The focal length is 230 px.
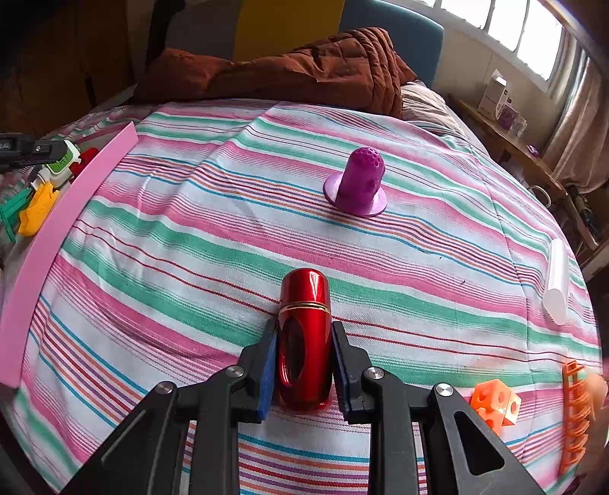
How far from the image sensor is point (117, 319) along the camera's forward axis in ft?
0.353

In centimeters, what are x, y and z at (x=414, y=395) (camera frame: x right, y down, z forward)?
(4.1, 4.7, 6.9)

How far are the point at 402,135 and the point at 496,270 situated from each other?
227mm

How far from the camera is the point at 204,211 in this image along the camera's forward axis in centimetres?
16.3

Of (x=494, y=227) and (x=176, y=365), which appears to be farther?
(x=494, y=227)

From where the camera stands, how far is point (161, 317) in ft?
0.377

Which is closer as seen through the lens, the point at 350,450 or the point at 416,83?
the point at 350,450

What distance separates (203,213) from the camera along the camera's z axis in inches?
6.33

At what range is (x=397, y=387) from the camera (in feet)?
0.227

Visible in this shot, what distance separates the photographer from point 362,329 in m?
0.128

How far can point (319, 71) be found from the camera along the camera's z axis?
0.282 metres

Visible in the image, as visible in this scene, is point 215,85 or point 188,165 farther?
point 215,85

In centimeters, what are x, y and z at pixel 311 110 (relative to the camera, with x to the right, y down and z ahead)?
(1.1, -20.7, 26.2)

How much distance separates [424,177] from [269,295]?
0.709ft

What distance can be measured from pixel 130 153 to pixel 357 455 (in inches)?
13.54

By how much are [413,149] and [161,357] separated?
1.112 feet

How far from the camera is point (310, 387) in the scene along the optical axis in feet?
0.302

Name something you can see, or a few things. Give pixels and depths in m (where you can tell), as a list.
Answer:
- red metallic cylinder (304, 328): 0.103 m
- purple perforated cap (357, 184): 0.172 m
- white tube (557, 282)
